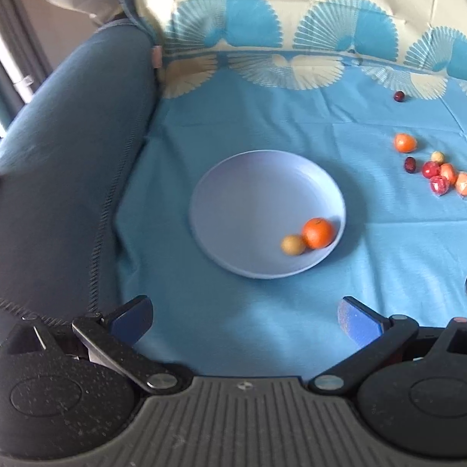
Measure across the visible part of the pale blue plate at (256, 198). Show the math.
Physical size ~ 19.9 cm
Edges: (189, 214), (345, 214)
Apparent size = 345 - 189 = 156 px
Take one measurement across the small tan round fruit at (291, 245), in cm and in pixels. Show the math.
Physical size ~ 3.1 cm
Edges: (280, 245), (305, 245)
Apparent size = 305 - 280 = 25 px
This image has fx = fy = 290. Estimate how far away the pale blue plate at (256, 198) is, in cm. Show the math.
Depth = focal length * physical size / apparent size = 290 * 19.9 / 156 = 37.0 cm
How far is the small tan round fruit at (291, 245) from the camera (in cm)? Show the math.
Depth = focal length * physical size / apparent size = 290 * 3.1 / 25 = 36.0 cm
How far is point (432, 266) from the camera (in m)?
0.326
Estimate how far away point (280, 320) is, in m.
0.307
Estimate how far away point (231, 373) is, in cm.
28.2
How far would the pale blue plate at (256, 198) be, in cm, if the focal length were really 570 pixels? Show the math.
Depth = focal length * physical size / apparent size = 570 * 19.9 / 156 = 72.7 cm
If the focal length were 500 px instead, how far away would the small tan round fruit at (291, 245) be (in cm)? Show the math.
Depth = focal length * physical size / apparent size = 500 * 3.1 / 25 = 62.0 cm
